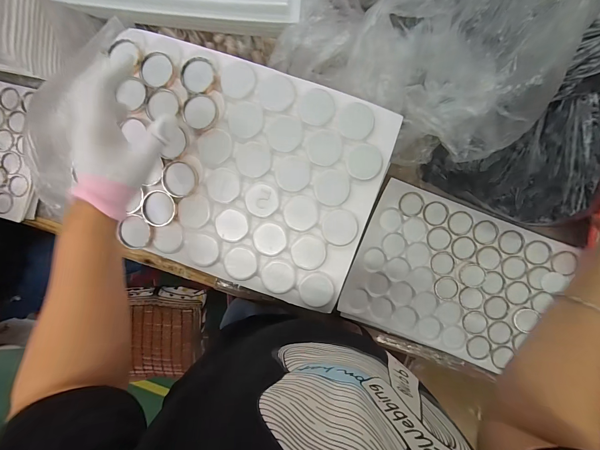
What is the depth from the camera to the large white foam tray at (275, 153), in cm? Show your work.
Opposite edges: (112, 48), (396, 141)
True size parallel to the image plane ≈ 41.9 cm
Size in pixels = √((396 - 112)² + (141 - 48)²) = 299 px
Focal length ≈ 280 px
Depth = focal length · true size / size in pixels = 280 · 41.9 / 299 = 39.2 cm
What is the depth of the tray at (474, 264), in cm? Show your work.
Opposite edges: (360, 242), (543, 311)
True size parallel to the image plane ≈ 41.9 cm
Size in pixels = √((543 - 360)² + (311 - 242)²) = 196 px
Depth = focal length · true size / size in pixels = 280 · 41.9 / 196 = 59.9 cm
